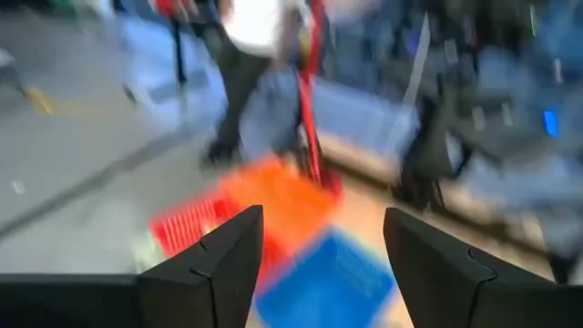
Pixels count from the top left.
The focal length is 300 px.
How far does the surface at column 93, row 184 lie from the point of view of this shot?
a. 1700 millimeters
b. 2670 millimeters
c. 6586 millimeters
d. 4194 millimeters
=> a. 1700 millimeters
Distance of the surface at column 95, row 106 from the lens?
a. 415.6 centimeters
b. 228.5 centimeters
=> b. 228.5 centimeters
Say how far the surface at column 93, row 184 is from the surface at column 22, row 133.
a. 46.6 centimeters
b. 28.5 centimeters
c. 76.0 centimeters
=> c. 76.0 centimeters
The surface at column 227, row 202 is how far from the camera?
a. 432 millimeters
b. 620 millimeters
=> a. 432 millimeters
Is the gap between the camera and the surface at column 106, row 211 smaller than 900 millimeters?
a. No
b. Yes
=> a. No
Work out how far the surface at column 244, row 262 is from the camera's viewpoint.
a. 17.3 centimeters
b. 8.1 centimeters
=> b. 8.1 centimeters
